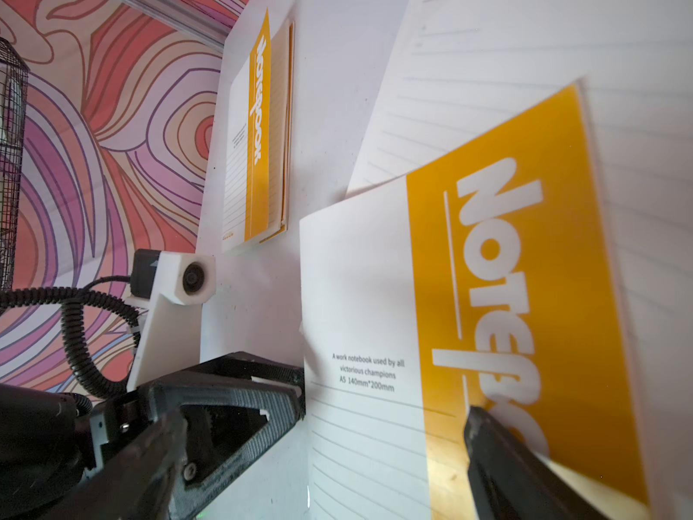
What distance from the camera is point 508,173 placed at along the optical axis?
0.106 metres

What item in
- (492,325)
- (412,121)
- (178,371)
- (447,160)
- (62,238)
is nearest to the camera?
(492,325)

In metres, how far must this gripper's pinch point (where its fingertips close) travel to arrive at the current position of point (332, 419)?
0.075

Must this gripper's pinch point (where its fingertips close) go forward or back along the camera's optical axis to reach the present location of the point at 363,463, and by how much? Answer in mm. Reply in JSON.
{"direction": "forward", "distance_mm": 48}

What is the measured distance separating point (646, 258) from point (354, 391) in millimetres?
121

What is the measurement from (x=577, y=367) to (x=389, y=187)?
9.9 centimetres

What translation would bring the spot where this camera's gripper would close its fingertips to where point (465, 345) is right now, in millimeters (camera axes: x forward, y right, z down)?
(16, 49, -21)

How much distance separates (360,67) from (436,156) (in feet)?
0.342

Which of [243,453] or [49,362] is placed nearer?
[243,453]

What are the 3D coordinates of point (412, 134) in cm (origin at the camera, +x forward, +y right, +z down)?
(14.5, 3.1, -5.7)

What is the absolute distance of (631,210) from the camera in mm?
81

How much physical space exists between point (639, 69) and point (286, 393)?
176mm

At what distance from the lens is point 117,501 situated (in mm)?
62

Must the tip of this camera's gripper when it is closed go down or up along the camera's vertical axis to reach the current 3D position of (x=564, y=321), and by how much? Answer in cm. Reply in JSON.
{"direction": "up", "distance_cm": 3.4}

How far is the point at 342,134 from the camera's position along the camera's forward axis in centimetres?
20.2

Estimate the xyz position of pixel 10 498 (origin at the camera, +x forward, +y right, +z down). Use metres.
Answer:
(0.157, -0.196, 0.130)

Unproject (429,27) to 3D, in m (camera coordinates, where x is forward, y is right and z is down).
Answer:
(0.146, 0.040, -0.107)

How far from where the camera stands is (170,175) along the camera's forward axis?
1.918 feet

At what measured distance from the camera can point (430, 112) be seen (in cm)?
13.8

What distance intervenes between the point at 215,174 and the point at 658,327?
550mm

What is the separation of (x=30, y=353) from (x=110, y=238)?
0.236 m

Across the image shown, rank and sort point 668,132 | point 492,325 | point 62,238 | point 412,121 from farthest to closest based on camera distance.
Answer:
point 62,238 → point 412,121 → point 492,325 → point 668,132

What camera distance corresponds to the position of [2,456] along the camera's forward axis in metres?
0.150

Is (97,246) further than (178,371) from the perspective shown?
Yes

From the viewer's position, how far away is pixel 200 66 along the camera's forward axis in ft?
1.927

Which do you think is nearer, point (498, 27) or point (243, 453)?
point (498, 27)

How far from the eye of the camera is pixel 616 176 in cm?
8.4
